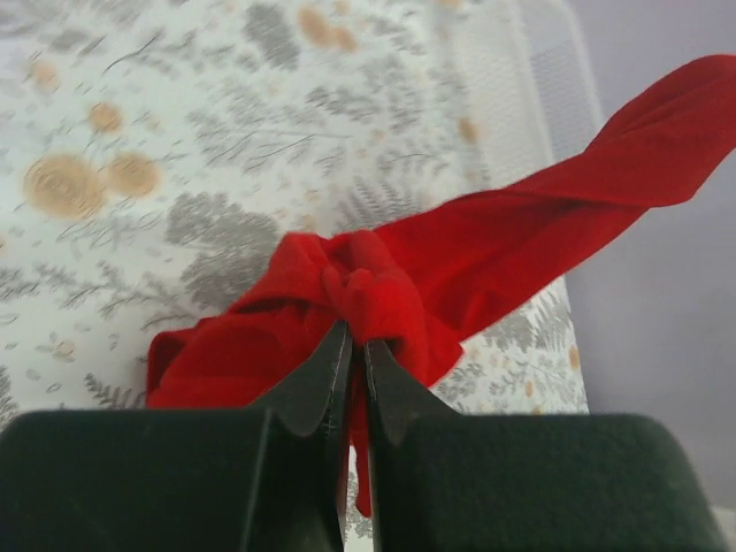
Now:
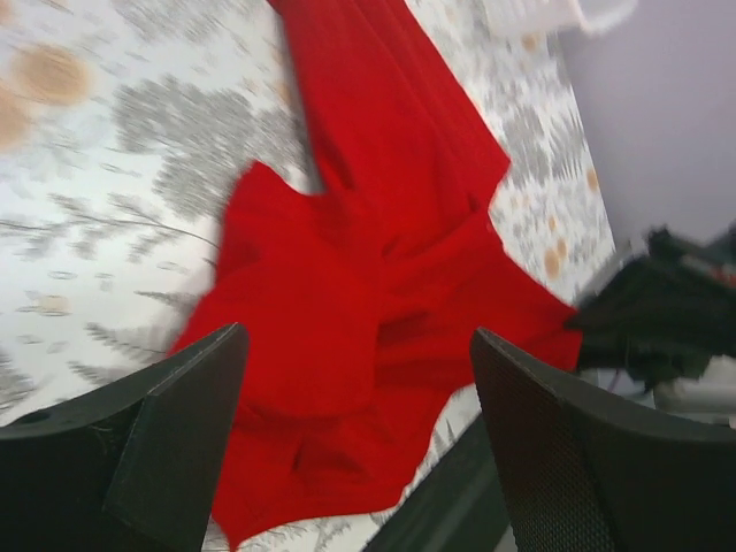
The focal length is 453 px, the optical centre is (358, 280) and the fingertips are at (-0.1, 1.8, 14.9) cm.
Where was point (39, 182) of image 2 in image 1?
[94, 250]
